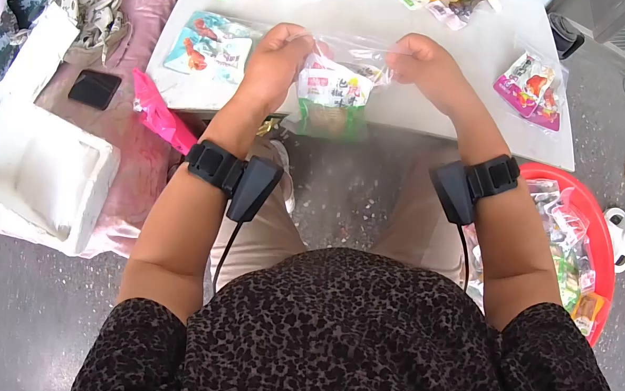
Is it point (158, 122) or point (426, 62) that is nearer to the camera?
point (426, 62)

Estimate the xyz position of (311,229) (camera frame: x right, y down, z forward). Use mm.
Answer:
(-2, 97, 918)

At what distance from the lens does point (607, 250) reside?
677mm

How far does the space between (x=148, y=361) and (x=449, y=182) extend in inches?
12.13

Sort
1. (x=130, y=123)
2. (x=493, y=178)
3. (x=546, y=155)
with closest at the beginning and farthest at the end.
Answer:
(x=493, y=178), (x=546, y=155), (x=130, y=123)

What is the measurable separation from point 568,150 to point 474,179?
332 millimetres

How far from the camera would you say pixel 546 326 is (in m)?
0.188

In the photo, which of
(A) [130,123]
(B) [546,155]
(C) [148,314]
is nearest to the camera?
(C) [148,314]

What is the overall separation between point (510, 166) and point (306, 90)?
241 mm

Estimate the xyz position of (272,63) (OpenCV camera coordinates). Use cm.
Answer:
(-4.1, -13.4, 30.5)

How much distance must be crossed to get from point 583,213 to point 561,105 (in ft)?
1.671

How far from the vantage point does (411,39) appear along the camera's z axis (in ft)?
1.002

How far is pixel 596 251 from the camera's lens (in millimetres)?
696

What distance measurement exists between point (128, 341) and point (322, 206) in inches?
30.17

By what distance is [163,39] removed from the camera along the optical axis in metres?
0.519

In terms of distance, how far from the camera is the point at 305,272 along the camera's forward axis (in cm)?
26.8

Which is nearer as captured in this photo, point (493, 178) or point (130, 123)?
point (493, 178)

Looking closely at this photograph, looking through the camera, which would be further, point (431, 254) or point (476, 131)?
point (431, 254)

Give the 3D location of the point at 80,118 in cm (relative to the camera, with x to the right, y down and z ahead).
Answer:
(-48.2, -17.7, 53.3)

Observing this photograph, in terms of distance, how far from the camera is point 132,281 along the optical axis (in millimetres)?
250

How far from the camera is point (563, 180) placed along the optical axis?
0.732 metres

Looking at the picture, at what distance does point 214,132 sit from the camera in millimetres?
312

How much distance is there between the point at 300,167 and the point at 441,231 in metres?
0.549
